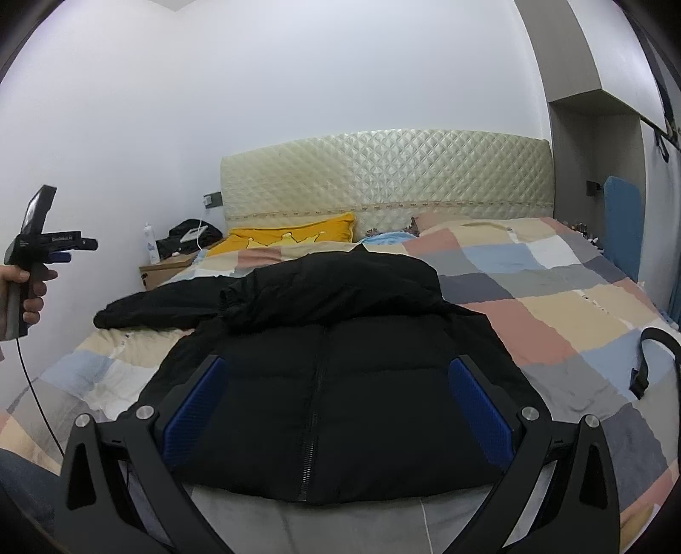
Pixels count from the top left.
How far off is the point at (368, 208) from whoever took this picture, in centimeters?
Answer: 117.0cm
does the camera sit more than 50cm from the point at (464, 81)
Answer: yes
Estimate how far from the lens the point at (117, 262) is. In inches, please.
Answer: 40.0in
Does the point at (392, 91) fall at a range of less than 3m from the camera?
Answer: yes
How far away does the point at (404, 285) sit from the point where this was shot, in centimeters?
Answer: 46.5cm
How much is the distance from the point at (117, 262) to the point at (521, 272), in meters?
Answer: 1.754m
